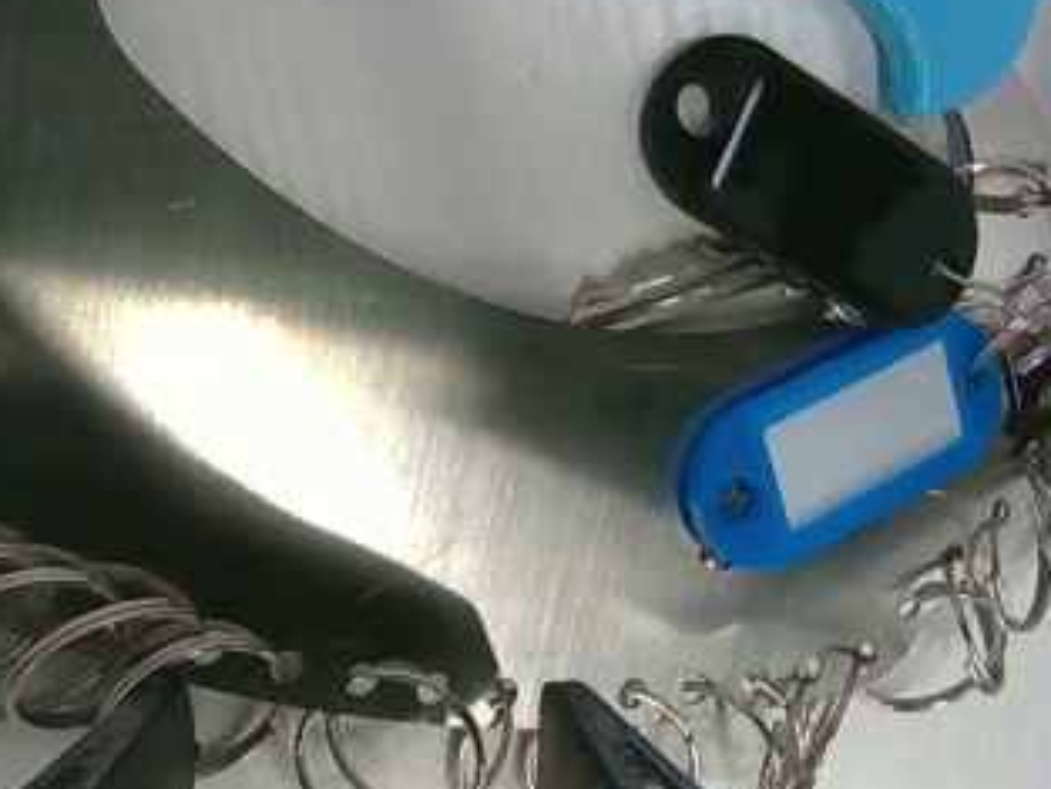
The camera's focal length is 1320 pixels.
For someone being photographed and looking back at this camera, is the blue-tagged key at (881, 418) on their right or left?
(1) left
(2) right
1
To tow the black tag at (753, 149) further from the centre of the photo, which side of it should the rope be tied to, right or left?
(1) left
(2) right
2
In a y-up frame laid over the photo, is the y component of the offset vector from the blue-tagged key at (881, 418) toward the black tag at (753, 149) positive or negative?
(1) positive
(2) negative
1
